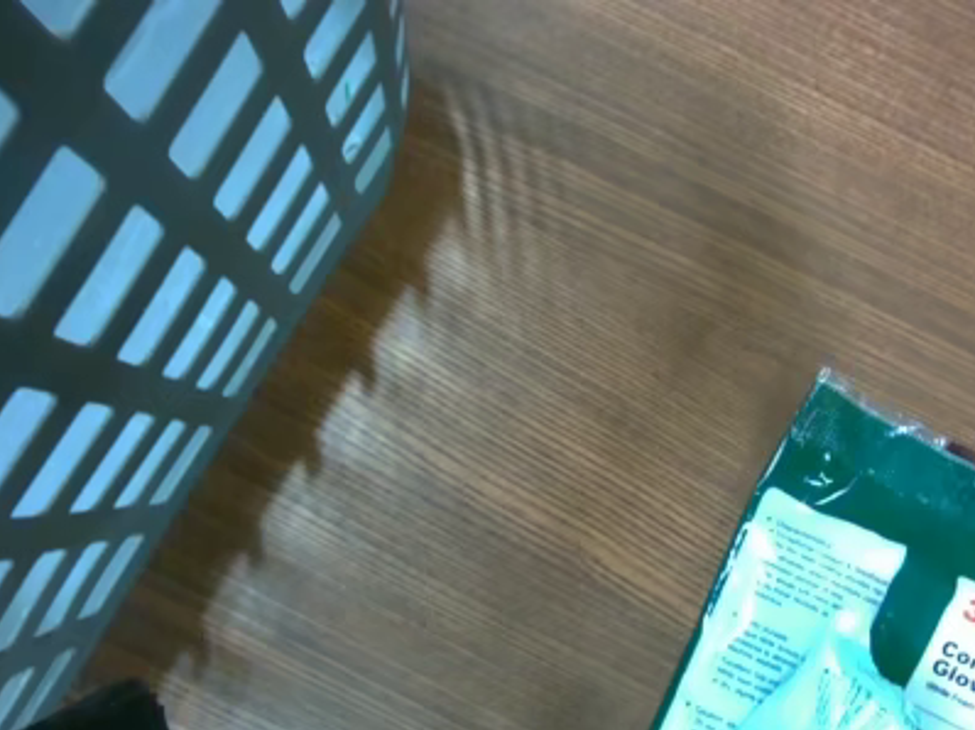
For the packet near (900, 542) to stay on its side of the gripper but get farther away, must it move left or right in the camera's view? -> right
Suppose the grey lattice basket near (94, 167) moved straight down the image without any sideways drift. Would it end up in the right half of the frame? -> no
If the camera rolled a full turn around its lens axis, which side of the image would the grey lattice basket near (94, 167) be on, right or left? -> left
